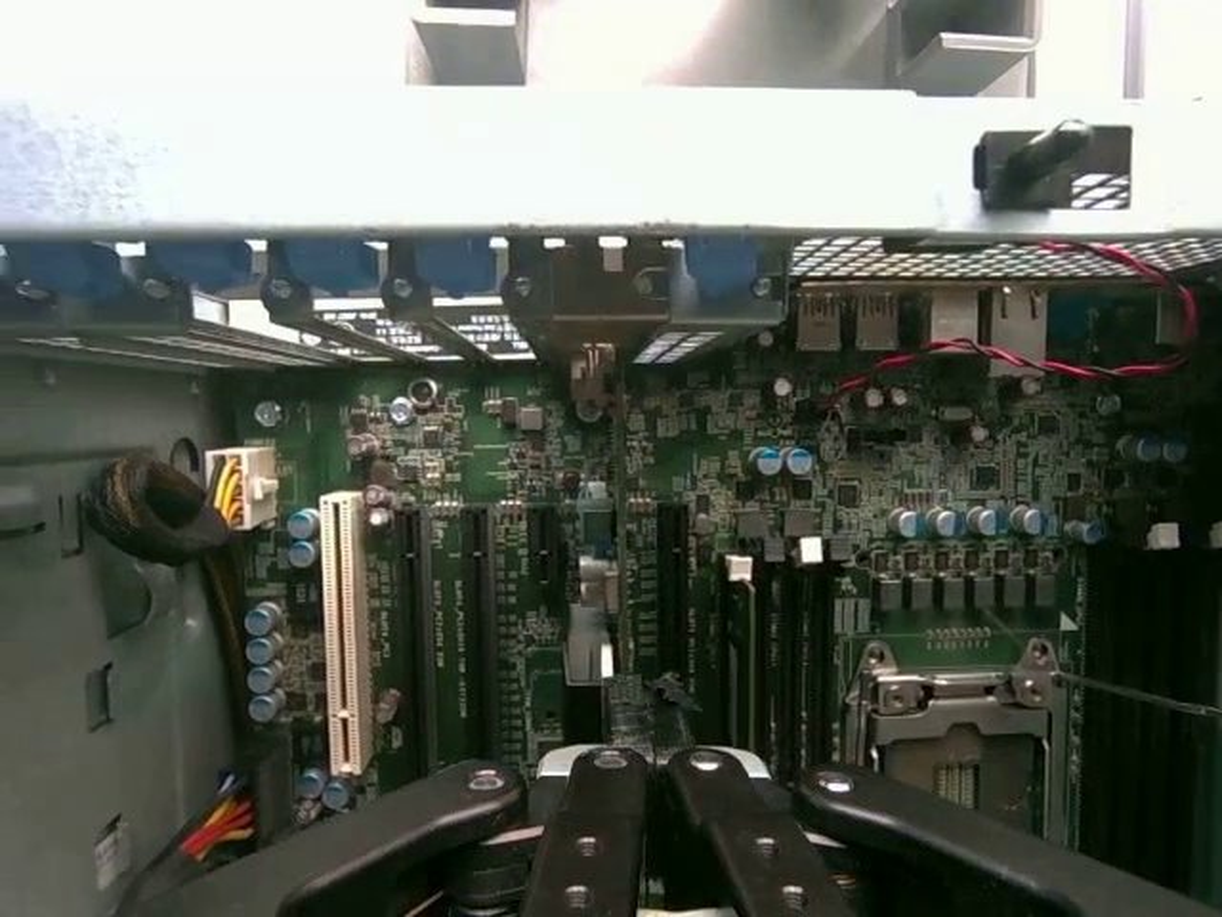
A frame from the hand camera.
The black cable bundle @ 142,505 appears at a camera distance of 174mm.
